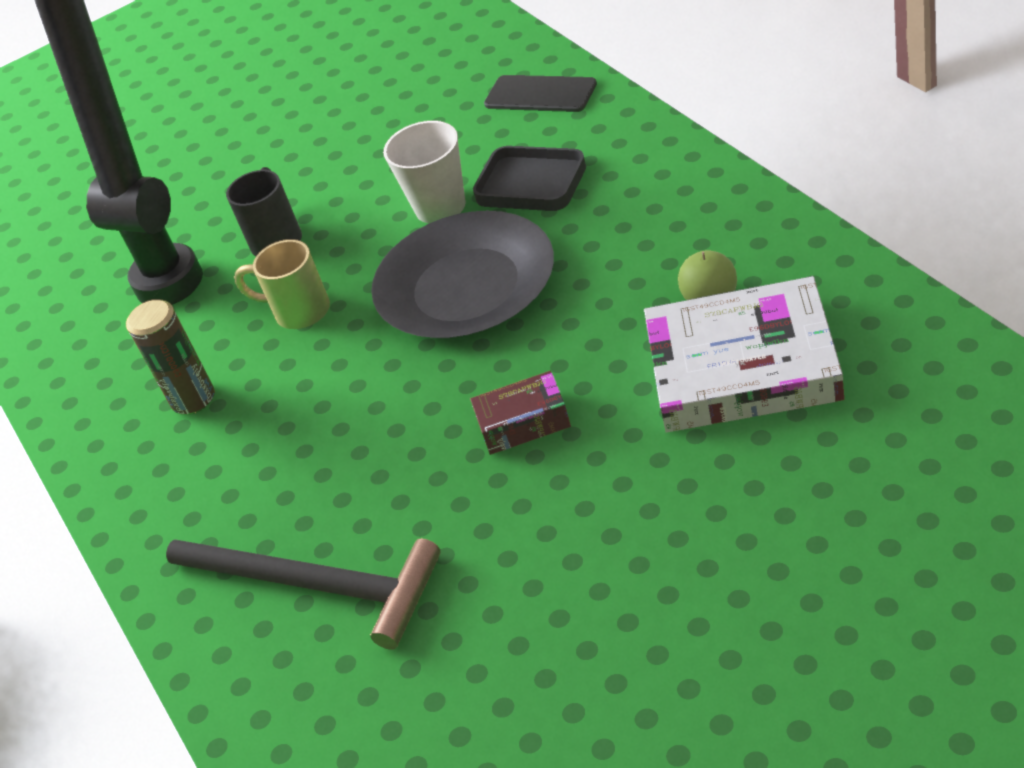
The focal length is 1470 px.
(1) I want to know how far the box near (x=520, y=412) is from the camera. Answer in feet. Number only.
Solution: 4.9
(2) Depth reading at the hammer near (x=325, y=579)? Answer in feet. Number only.
Solution: 4.6
(3) Can you tell how far the spot at pixel (x=498, y=497) is from the camera? Answer in feet. Number only.
Solution: 4.8
(4) When you look at this picture and think about how far things are from the camera, which would you say is nearer, the spot at pixel (x=457, y=312) or the spot at pixel (x=286, y=673)?
Solution: spot at pixel (x=286, y=673)
